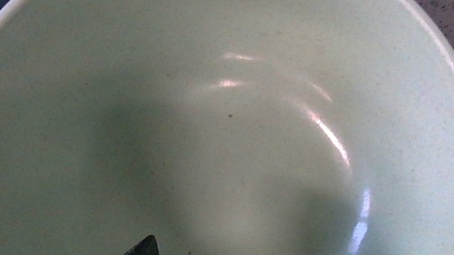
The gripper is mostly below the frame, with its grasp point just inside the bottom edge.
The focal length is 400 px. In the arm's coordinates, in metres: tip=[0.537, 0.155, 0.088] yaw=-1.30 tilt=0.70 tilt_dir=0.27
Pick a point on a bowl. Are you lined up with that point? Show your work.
Bowl: pixel (219, 88)
Going straight down, the gripper lands at: (301, 241)
Offset right in the image ~ -0.031 m
Offset up in the image ~ 0.055 m
Image right, in the arm's axes = (cos(yaw), sin(yaw)) = (cos(-1.30), sin(-1.30)) = (0.267, -0.964)
Image up, in the arm's axes = (-sin(yaw), cos(yaw)) = (0.964, 0.267)
Move = offset right * image right + offset up * image up = -0.031 * (0.267, -0.964) + 0.055 * (0.964, 0.267) = (0.045, 0.045) m
Target = tip + move = (0.537, 0.155) + (0.045, 0.045) = (0.582, 0.200) m
Distance to move = sqrt(0.045**2 + 0.045**2) = 0.064 m
Lined up (within 0.02 m)? 0.064 >= 0.02, so no
